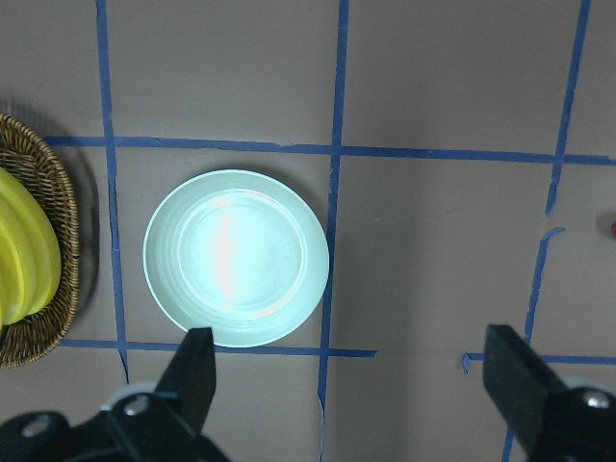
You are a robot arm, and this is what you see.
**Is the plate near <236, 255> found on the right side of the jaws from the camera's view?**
no

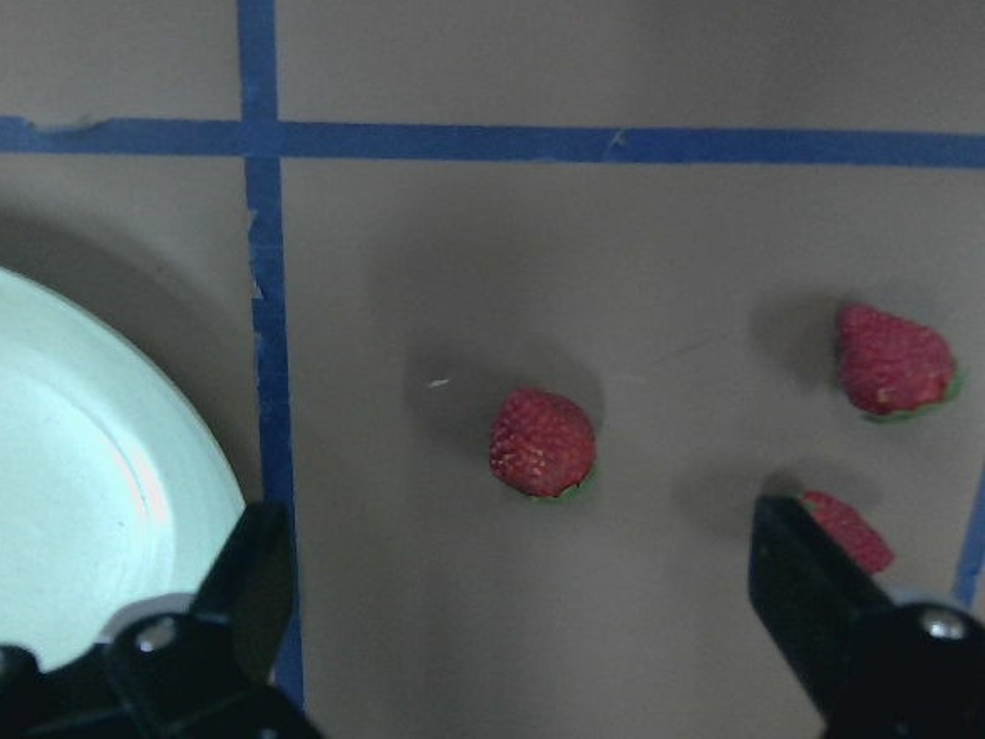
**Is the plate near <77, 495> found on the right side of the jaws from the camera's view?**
no

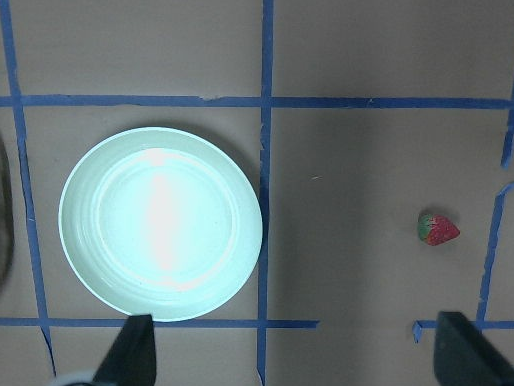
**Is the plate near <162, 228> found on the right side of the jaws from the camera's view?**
no

